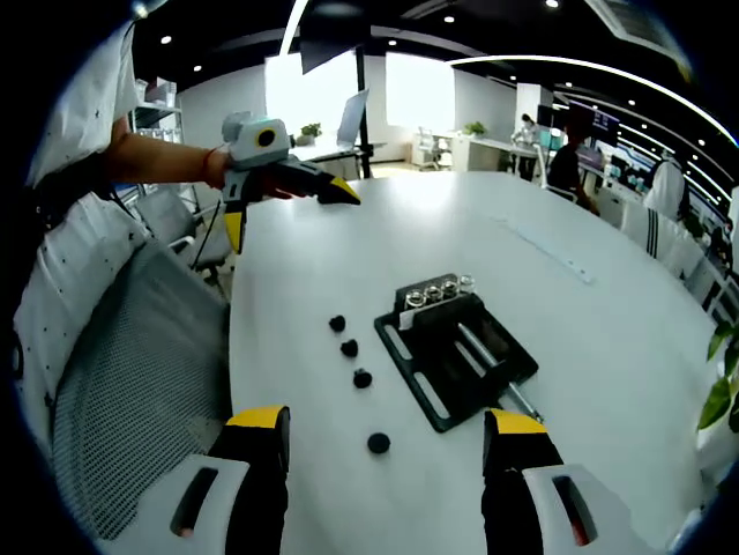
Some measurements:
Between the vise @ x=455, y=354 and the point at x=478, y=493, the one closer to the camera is the point at x=478, y=493.
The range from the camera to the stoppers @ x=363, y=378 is 22.2 cm.
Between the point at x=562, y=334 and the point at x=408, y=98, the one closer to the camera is the point at x=562, y=334.
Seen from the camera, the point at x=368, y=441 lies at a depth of 17.4 cm.
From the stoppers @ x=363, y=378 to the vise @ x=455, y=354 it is 9.5 cm.
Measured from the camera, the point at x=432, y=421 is 19.4 cm away.
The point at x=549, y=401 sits 19.6 cm from the camera.
